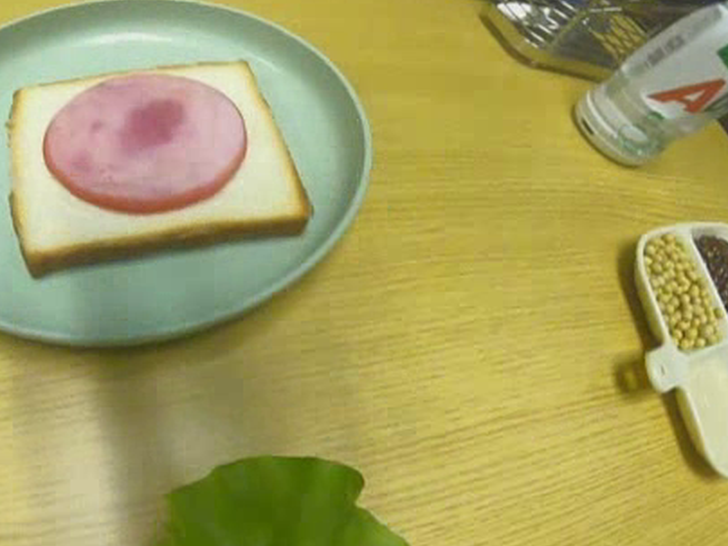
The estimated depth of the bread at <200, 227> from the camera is 0.213 m.
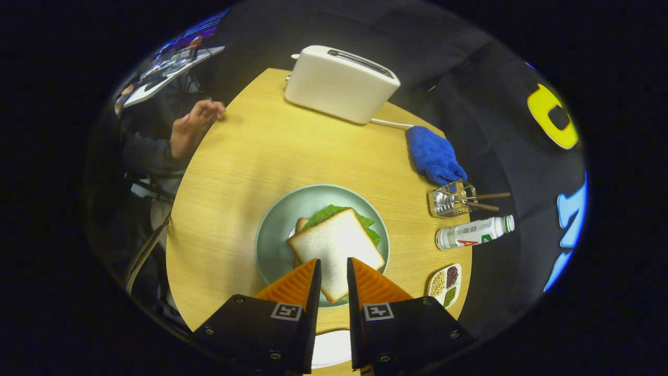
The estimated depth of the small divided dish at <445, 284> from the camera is 0.291 m.
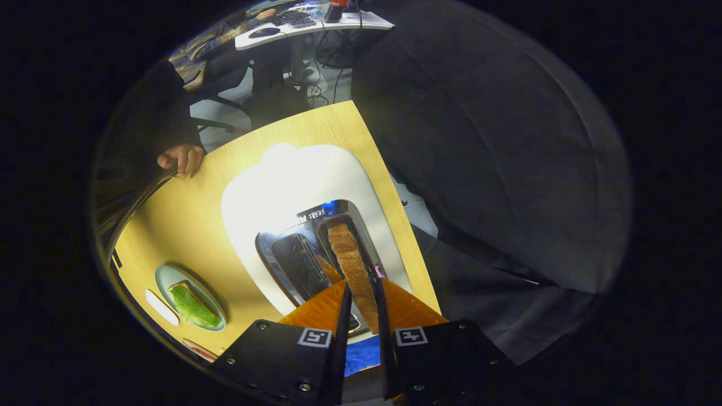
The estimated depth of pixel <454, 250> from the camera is 0.854 m.
